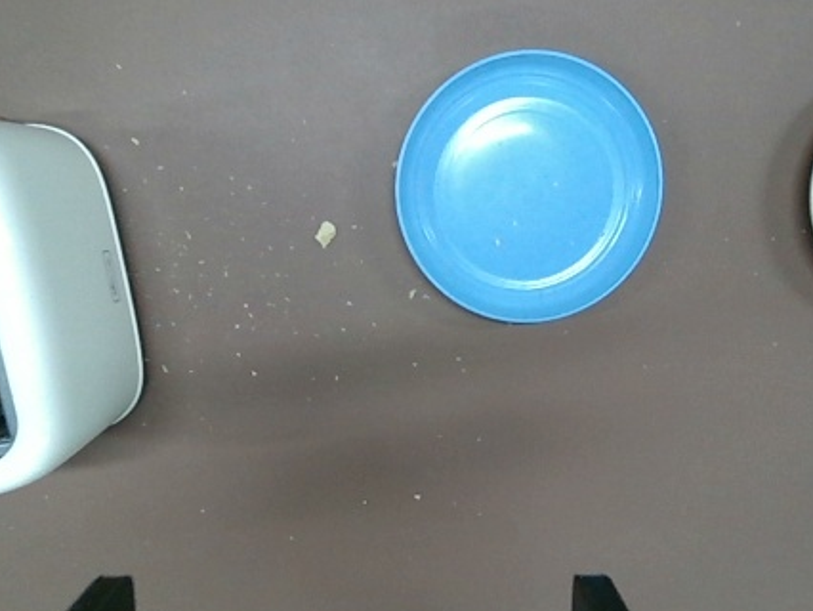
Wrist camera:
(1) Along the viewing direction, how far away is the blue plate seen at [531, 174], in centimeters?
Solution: around 56.0 cm
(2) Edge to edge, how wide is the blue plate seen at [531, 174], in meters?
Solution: around 0.198 m
